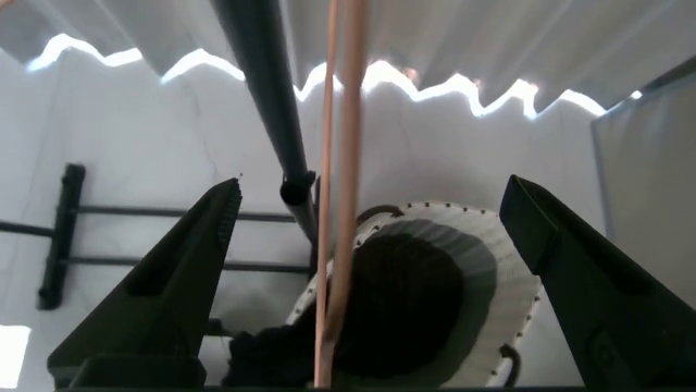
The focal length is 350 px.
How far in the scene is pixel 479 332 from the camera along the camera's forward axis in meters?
0.688

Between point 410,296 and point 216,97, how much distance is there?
2.717ft

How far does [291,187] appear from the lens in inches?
12.02

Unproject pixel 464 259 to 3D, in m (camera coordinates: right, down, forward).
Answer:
(0.291, 0.157, 0.839)

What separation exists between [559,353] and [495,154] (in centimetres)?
62.4

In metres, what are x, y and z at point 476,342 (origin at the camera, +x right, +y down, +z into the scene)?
(0.258, 0.286, 0.671)

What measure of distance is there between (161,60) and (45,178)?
48.3 centimetres

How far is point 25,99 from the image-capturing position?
3.442ft

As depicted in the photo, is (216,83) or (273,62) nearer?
(273,62)

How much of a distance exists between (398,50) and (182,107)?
2.217 feet

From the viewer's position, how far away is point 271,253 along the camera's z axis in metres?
1.016

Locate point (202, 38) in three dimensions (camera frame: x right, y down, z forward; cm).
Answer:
(-40.0, -44.2, 99.3)

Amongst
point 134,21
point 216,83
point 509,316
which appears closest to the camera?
point 509,316

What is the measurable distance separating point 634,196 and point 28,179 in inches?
70.45

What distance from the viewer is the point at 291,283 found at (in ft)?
3.292

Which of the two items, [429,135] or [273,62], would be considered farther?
[429,135]

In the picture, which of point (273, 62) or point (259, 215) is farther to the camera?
point (259, 215)

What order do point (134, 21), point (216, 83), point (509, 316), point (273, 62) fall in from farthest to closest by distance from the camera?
point (216, 83), point (134, 21), point (509, 316), point (273, 62)

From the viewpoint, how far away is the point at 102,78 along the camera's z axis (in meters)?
1.076

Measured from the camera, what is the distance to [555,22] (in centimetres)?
81.1

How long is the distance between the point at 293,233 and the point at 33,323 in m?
0.735

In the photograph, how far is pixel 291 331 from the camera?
1.838 ft

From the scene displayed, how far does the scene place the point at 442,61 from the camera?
1.016 m
